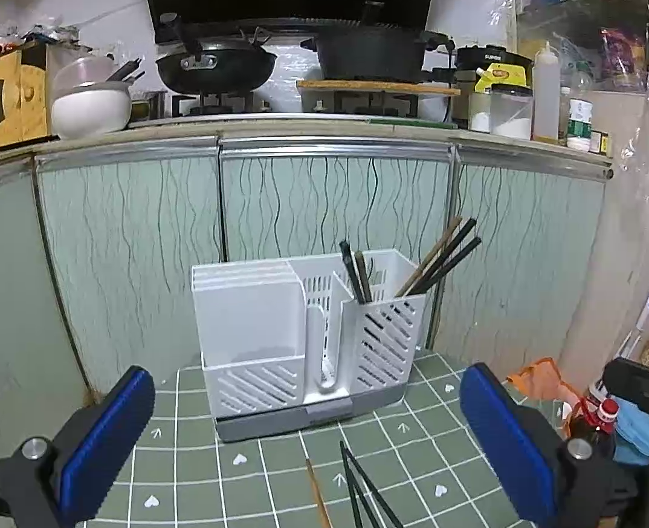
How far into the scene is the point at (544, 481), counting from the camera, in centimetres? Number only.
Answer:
5.9
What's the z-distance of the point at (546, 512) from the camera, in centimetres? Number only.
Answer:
5.4
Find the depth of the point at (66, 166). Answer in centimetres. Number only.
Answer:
63.4
